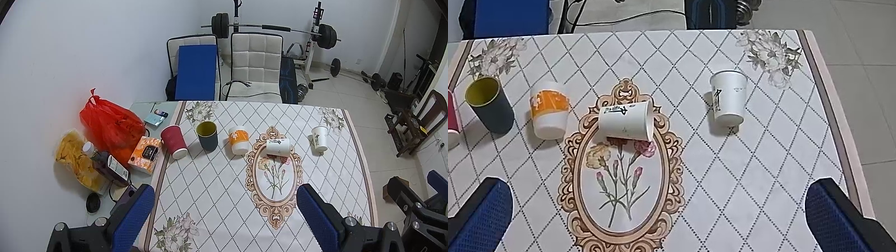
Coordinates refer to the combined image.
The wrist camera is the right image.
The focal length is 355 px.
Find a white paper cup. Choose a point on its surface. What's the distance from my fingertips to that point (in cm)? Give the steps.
Where the fingertips would meet: pixel (660, 176), depth ~ 12.9 cm
White paper cup: pixel (727, 98), depth ~ 63.1 cm
Ahead = object depth - fingertip depth = 63.1 - 12.9 = 50.2 cm
Right of the fingertips ~ 12.5 cm
Down from the fingertips ~ -0.1 cm
Straight-line distance = sqrt(ahead**2 + right**2 + down**2) = sqrt(50.2**2 + 12.5**2 + (-0.1)**2) = 51.7 cm
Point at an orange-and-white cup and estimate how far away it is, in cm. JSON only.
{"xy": [550, 112], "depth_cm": 60.7}
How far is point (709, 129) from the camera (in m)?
0.655
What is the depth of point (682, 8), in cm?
135.7
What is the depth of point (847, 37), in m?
1.863
